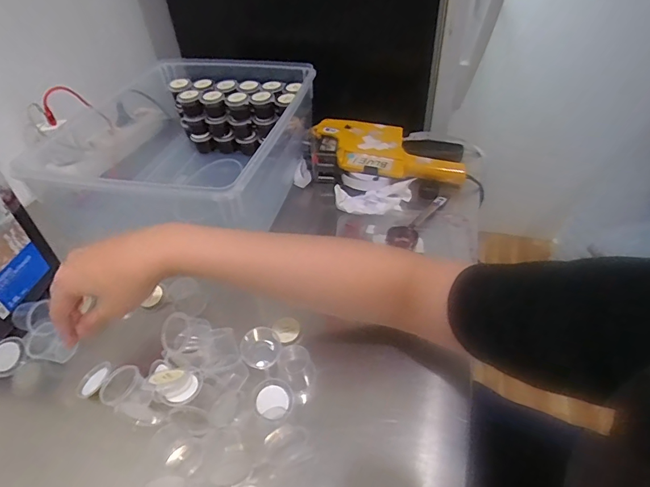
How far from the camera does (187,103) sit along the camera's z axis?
65.4 cm

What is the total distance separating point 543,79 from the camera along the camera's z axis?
3.370 ft

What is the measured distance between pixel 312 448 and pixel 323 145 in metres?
0.416

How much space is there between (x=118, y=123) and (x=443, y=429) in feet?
2.218

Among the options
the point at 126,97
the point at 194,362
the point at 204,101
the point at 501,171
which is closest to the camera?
the point at 194,362

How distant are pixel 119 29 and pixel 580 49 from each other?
3.078 feet

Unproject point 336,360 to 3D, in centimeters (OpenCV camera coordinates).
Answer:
(1.2, 11.9, 42.1)

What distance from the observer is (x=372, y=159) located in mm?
592

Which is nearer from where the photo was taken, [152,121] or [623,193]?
[152,121]

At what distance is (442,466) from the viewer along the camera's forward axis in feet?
1.116

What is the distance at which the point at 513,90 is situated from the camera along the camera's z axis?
3.480ft

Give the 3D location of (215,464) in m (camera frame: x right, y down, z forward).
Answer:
(-0.093, 0.186, 0.348)

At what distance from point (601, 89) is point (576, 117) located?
115 mm

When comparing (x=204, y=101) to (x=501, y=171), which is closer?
(x=204, y=101)

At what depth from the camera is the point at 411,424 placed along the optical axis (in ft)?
1.218

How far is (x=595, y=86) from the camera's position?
3.304ft

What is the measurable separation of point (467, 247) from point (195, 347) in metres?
0.338

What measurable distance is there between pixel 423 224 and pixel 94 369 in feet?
1.348

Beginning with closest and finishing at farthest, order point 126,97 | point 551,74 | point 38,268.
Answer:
point 38,268 < point 126,97 < point 551,74

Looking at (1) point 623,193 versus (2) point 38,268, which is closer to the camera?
(2) point 38,268

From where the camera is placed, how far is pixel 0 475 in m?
0.366

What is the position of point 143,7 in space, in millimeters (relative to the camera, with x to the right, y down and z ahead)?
(-336, -437, 765)

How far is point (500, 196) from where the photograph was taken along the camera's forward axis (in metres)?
1.501
